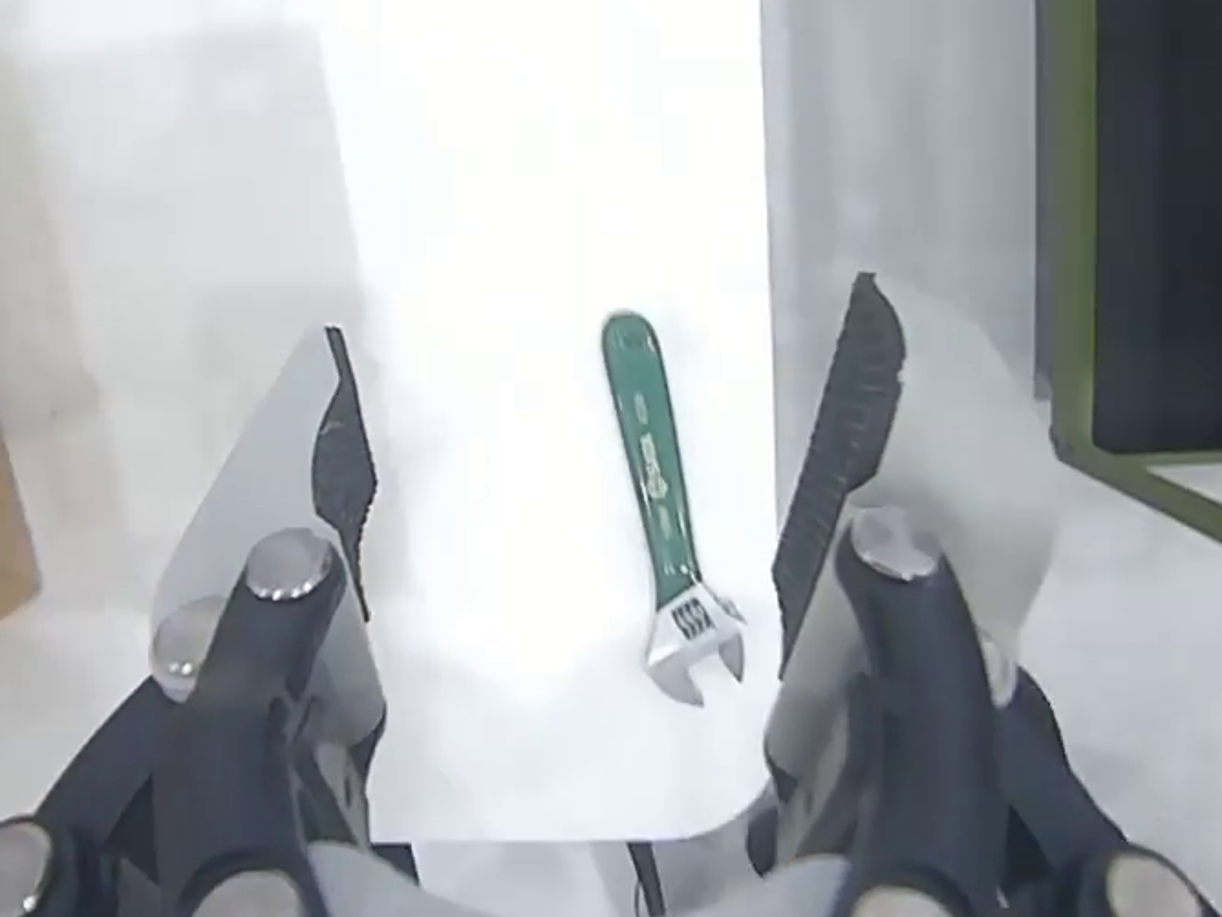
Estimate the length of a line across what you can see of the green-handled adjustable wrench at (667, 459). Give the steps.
Physical size ≈ 13.3 cm
Opposite edges: (647, 320), (697, 662)
Size in the image = √((697 - 647)² + (662 - 320)²) = 346 px
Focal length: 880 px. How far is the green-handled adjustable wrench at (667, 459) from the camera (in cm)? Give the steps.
Depth = focal length · physical size / size in the image = 880 · 13.3 / 346 = 33.8 cm
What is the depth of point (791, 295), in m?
0.938
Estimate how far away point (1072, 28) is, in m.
0.749
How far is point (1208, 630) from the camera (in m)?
0.960
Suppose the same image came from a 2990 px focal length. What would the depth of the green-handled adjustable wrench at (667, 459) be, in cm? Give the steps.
Depth = focal length · physical size / size in the image = 2990 · 13.3 / 346 = 114.9 cm
